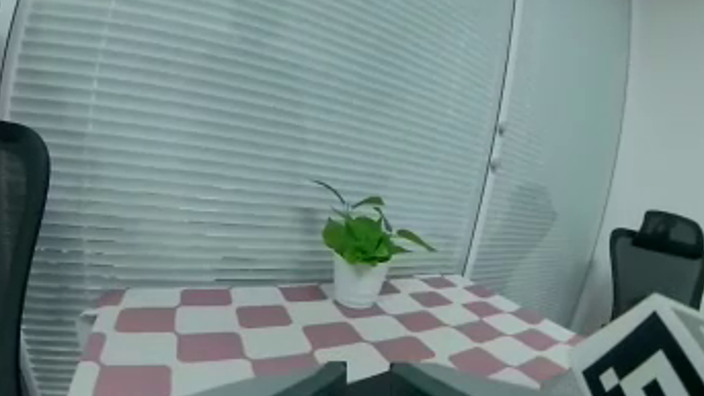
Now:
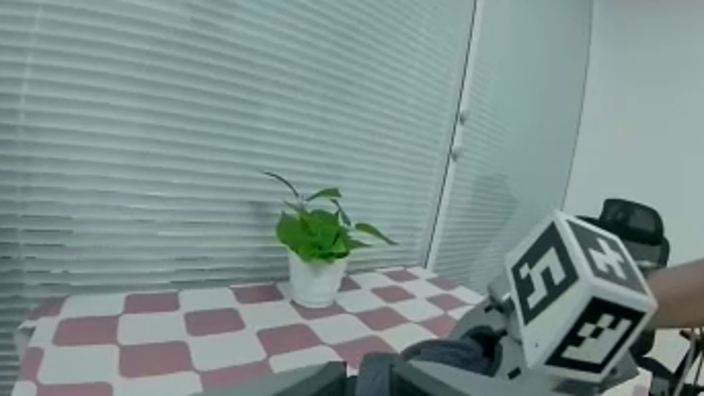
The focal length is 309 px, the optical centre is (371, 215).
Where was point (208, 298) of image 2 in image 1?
[257, 295]
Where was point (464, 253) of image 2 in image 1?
[503, 263]
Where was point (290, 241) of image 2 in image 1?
[336, 244]
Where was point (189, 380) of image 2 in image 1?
[242, 367]
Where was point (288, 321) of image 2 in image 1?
[331, 319]
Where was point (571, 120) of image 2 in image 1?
[611, 130]
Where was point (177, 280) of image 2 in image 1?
[228, 278]
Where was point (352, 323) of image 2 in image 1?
[391, 323]
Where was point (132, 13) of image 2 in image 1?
[192, 33]
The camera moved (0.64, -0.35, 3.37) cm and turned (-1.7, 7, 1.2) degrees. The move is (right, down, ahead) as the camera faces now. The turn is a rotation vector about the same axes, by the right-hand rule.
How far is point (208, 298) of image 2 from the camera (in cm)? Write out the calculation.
Match in image 1: (257, 295)
Lens distortion: too large to triangulate
Estimated depth ≈ 47.2 cm
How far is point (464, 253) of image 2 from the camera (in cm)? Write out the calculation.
Match in image 1: (503, 263)
Lens distortion: small
Without the rotation = (503, 263) rotated by (1.7, -7, -1.2) degrees = (461, 250)
Disparity in x = 461 - 464 = -3 px, too small to triangulate
Estimated depth ≈ 102.4 cm
